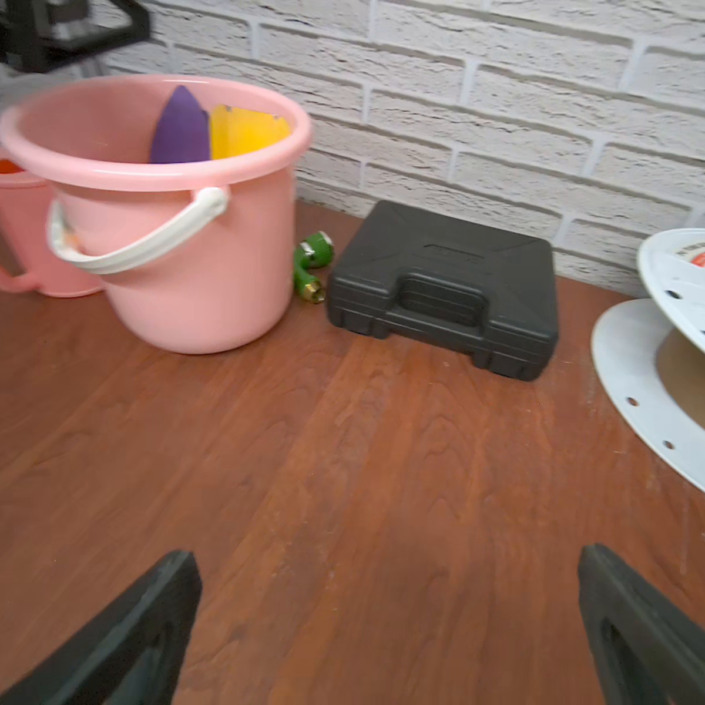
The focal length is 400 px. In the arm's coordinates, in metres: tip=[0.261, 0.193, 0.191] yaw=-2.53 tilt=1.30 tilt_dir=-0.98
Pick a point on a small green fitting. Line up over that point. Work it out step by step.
Small green fitting: at (311, 263)
Going straight down, the gripper lands: below the image
Gap right in the image: about -0.091 m
Gap up in the image: about 0.386 m
Image right, in the arm's axes = (cos(yaw), sin(yaw)) = (cos(-2.53), sin(-2.53)) = (-0.819, -0.574)
Image up, in the arm's axes = (-sin(yaw), cos(yaw)) = (0.574, -0.819)
Move = gap right * image right + gap up * image up = -0.091 * (-0.819, -0.574) + 0.386 * (0.574, -0.819) = (0.296, -0.264) m
New position = tip + move = (0.261, 0.193) + (0.296, -0.264) = (0.557, -0.071) m
Length of the move = sqrt(0.296^2 + (-0.264)^2) = 0.397 m
Lined up before the move (within 0.02 m)? 0.397 >= 0.02, so no
